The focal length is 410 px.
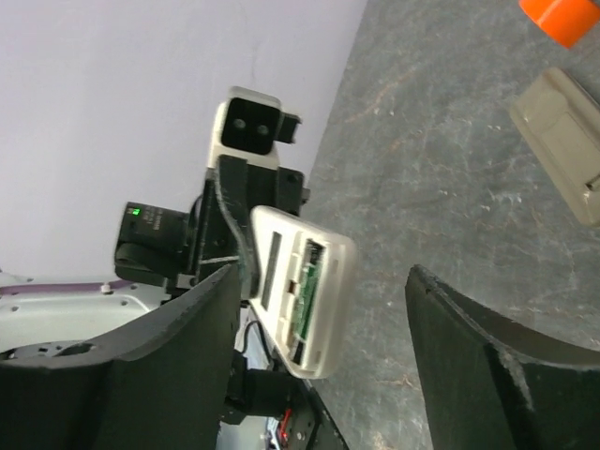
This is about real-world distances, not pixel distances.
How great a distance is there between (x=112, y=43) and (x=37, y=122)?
0.178 meters

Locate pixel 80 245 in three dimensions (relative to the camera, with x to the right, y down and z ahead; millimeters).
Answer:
(-393, 36, 753)

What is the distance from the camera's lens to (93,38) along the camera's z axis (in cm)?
68.6

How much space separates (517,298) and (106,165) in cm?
69.0

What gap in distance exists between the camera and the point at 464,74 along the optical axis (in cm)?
41.1

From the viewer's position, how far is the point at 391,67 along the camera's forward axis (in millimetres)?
565

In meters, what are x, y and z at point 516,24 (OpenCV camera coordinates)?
(0.200, -0.185, 0.360)

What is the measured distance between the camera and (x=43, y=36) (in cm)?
66.6

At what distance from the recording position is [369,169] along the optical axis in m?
0.550

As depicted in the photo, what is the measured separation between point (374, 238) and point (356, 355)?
0.140 m

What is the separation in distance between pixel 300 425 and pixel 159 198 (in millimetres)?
476

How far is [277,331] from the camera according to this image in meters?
0.173

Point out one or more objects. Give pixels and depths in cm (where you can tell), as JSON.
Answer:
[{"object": "remote", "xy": [302, 286], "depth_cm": 15.7}, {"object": "orange roll", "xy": [562, 14]}, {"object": "detached cover", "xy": [585, 159], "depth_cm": 24.1}]

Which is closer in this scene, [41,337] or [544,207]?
[544,207]

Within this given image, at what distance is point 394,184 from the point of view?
1.587 feet

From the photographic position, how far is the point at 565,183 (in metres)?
0.254

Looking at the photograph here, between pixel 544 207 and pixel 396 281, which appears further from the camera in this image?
pixel 396 281

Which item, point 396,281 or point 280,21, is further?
point 280,21
